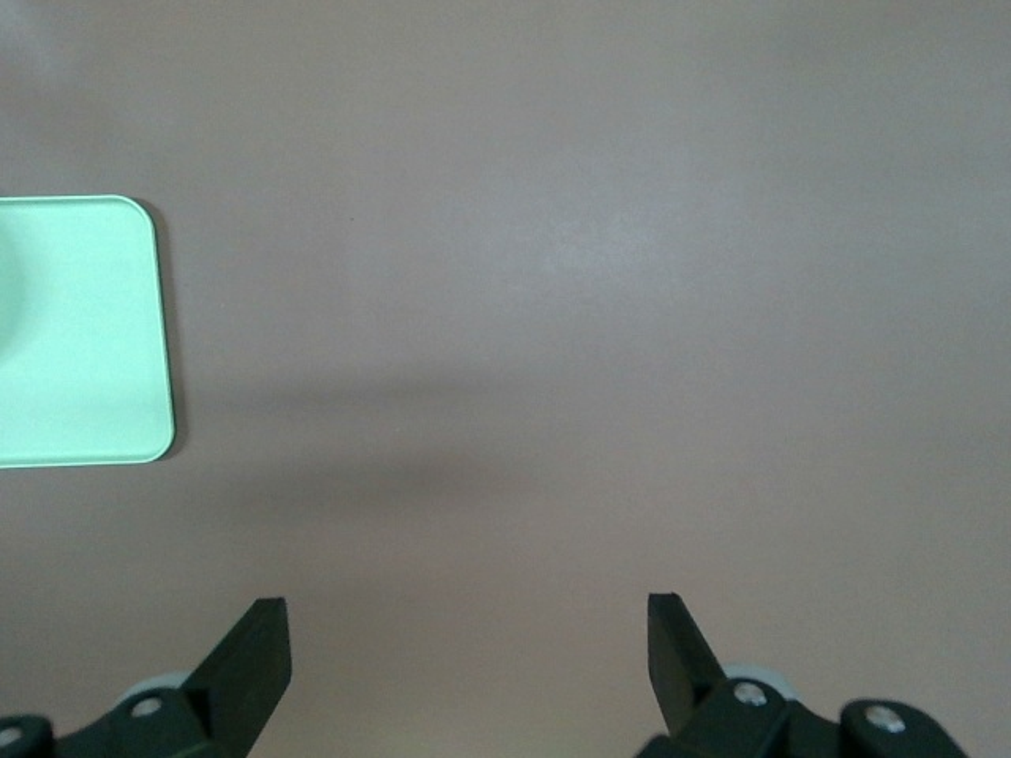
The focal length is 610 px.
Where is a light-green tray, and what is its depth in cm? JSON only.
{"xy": [86, 394], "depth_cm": 61.3}
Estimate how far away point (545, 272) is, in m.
0.612
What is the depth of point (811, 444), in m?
0.641
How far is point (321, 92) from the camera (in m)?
0.585
